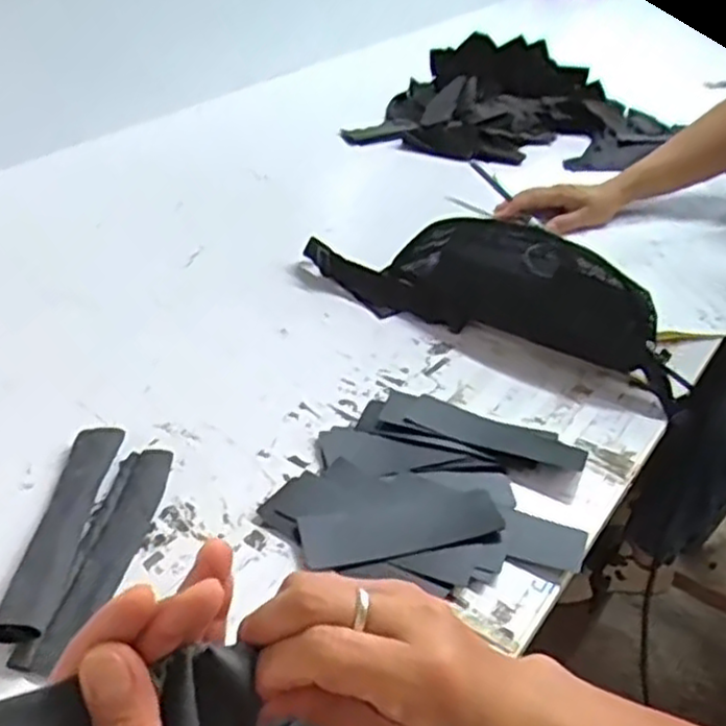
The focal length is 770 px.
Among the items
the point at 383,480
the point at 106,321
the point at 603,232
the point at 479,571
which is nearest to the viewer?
the point at 479,571

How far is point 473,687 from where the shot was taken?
0.285 meters

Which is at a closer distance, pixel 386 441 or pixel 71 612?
pixel 71 612

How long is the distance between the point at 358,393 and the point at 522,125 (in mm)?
718

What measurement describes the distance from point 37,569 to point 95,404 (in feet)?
0.607

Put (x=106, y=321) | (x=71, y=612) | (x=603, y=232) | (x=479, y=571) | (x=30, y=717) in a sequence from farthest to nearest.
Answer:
(x=603, y=232), (x=106, y=321), (x=479, y=571), (x=71, y=612), (x=30, y=717)

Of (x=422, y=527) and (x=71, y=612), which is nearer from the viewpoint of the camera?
(x=71, y=612)

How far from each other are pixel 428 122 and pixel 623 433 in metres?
0.673

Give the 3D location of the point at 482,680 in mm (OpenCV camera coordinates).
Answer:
(45, 120, 291)

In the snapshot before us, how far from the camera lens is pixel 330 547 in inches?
21.43

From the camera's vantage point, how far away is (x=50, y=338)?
0.733 meters

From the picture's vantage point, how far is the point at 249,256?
34.16 inches

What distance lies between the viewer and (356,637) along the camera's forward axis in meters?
0.277

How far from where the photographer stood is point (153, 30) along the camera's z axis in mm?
1384

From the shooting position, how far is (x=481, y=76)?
1.175m

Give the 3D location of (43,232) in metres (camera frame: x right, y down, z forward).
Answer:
(-0.362, -0.148, 0.870)

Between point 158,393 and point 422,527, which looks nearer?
point 422,527

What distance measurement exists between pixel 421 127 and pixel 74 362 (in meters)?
0.668

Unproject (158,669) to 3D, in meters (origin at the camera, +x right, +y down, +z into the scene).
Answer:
(-0.073, 0.109, 0.274)

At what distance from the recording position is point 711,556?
154.1 cm

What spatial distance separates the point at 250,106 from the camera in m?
1.385

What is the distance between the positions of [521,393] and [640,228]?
36.3cm

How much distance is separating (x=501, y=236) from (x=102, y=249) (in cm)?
43.2
